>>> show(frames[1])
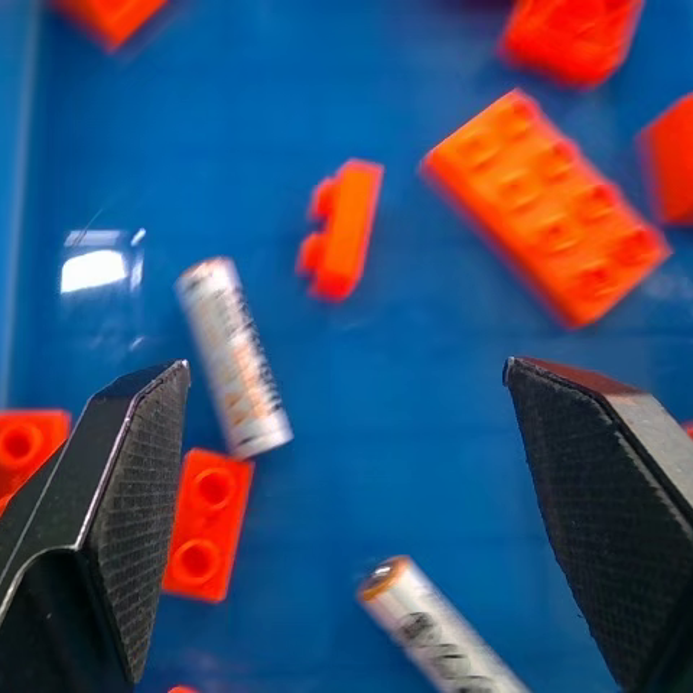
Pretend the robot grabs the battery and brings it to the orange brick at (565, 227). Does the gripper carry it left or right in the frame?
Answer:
right
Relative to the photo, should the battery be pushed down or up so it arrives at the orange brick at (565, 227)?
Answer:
up
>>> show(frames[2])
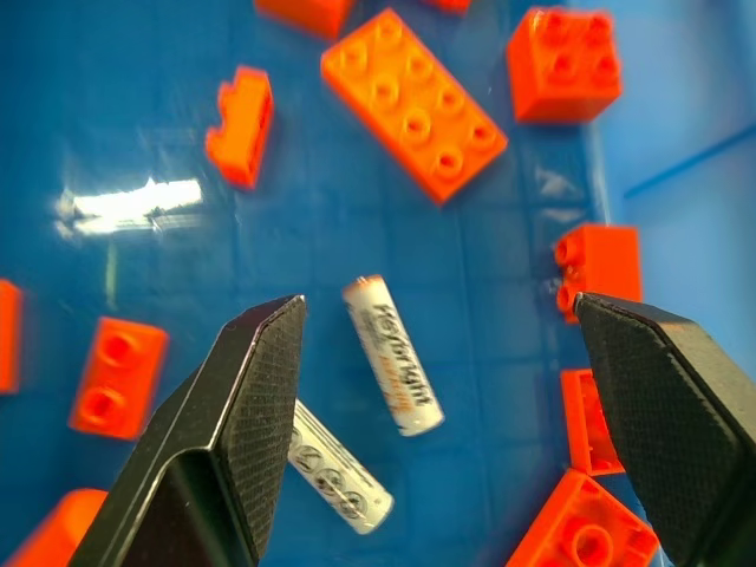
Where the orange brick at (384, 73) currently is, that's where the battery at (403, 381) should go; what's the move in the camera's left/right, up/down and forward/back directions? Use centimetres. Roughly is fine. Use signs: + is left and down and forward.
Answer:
[0, -10, 2]
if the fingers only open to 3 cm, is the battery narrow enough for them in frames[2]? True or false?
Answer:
true
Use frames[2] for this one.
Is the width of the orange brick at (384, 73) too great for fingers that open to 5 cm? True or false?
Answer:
false
